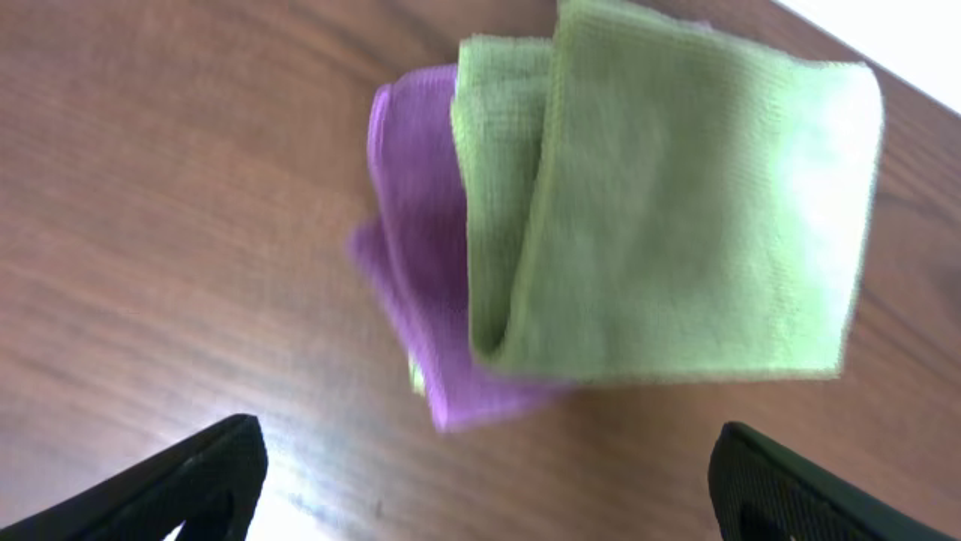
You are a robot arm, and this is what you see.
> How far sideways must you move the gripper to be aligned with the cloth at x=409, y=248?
Should be 2.5 cm to the left.
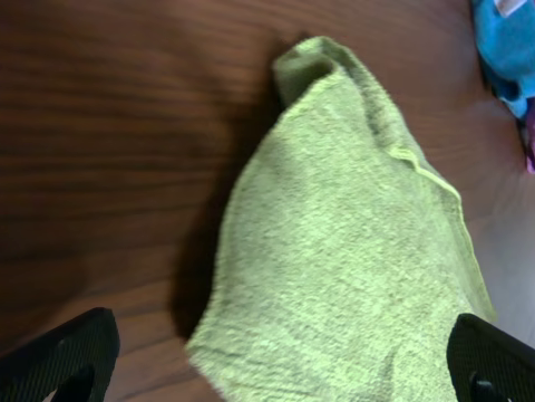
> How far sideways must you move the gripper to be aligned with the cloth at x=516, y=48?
Should be 24.3 cm to the right.
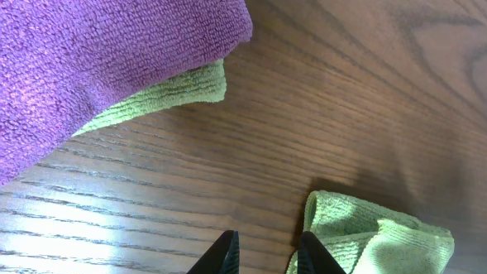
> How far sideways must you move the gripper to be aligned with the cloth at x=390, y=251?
Should be 9.4 cm to the right.
